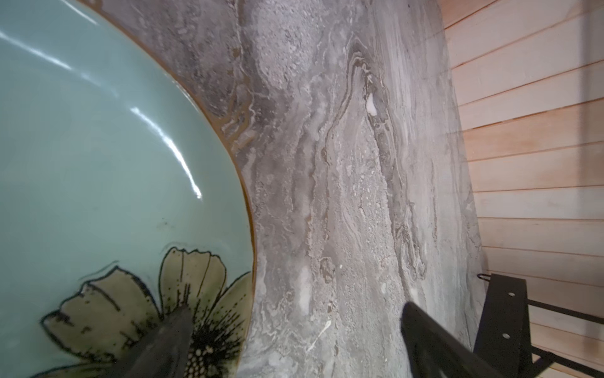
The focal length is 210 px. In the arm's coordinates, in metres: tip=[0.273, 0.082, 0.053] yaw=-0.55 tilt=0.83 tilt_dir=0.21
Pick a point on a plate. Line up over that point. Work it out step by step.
Plate: at (126, 238)
Spot straight below the gripper: (250, 291)
Error right in the image ≈ -0.059 m
Error up in the image ≈ 0.034 m
Image right, in the arm's axes = (cos(yaw), sin(yaw)) = (cos(-0.55), sin(-0.55)) = (0.853, -0.523)
Image up, in the arm's axes = (-sin(yaw), cos(yaw)) = (0.523, 0.853)
Move = error right × image right + error up × image up = -0.059 × (0.853, -0.523) + 0.034 × (0.523, 0.853) = (-0.033, 0.060) m
Target = tip + move = (0.273, 0.082) + (-0.033, 0.060) = (0.240, 0.142) m
Length of the move = √((-0.033)² + 0.060²) = 0.068 m
Lined up before the move (within 0.02 m)? 0.068 ≥ 0.02, so no
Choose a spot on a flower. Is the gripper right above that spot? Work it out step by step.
Flower: at (101, 320)
Spot straight below the gripper: (250, 291)
Error right in the image ≈ -0.066 m
Error up in the image ≈ 0.004 m
Image right, in the arm's axes = (cos(yaw), sin(yaw)) = (cos(-0.55), sin(-0.55)) = (0.853, -0.523)
Image up, in the arm's axes = (-sin(yaw), cos(yaw)) = (0.523, 0.853)
Move = error right × image right + error up × image up = -0.066 × (0.853, -0.523) + 0.004 × (0.523, 0.853) = (-0.054, 0.038) m
Target = tip + move = (0.273, 0.082) + (-0.054, 0.038) = (0.219, 0.120) m
Length of the move = √((-0.054)² + 0.038²) = 0.066 m
Lined up (within 0.02 m)? 0.066 ≥ 0.02, so no
